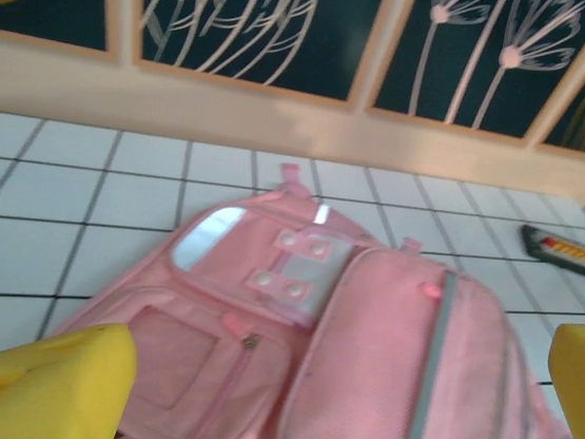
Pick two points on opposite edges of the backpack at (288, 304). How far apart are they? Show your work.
Physical size ≈ 35.8 cm
Edges: (88, 304), (499, 304)
Apparent size = 499 - 88 = 411 px
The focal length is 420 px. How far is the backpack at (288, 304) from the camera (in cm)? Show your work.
Distance = focal length · physical size / apparent size = 420 · 35.8 / 411 = 36.6 cm
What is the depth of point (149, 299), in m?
0.364
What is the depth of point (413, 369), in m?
0.316
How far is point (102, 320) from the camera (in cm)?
33.3
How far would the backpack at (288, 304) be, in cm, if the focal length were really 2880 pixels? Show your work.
Distance = focal length · physical size / apparent size = 2880 · 35.8 / 411 = 250.9 cm
